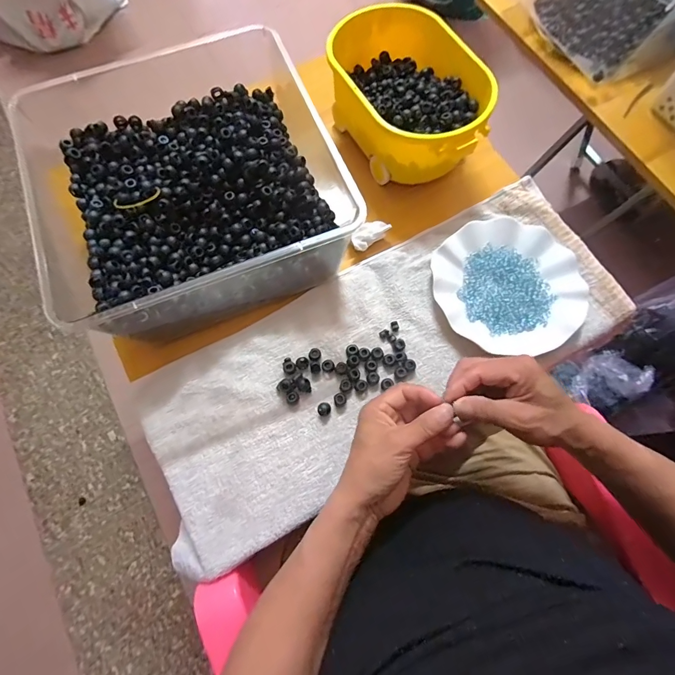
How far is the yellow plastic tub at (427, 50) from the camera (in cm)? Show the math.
Edge pixels: (411, 5), (411, 184)
True size ≈ 24.2 cm
Size in pixels = 184 - 5 = 179 px
Focal length ≈ 370 px
Distance from the camera = focal length * true size / size in pixels = 370 * 24.2 / 179 = 50.0 cm
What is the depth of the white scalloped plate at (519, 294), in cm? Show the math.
Edge pixels: (432, 287), (589, 288)
True size ≈ 19.9 cm
Size in pixels = sqrt((589 - 432)^2 + (288 - 287)^2) = 157 px
Distance from the camera = focal length * true size / size in pixels = 370 * 19.9 / 157 = 46.9 cm
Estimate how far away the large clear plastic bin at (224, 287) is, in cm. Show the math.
Edge pixels: (31, 245), (343, 158)
True size ≈ 39.1 cm
Size in pixels = sqrt((343 - 31)^2 + (245 - 158)^2) = 324 px
Distance from the camera = focal length * true size / size in pixels = 370 * 39.1 / 324 = 44.7 cm
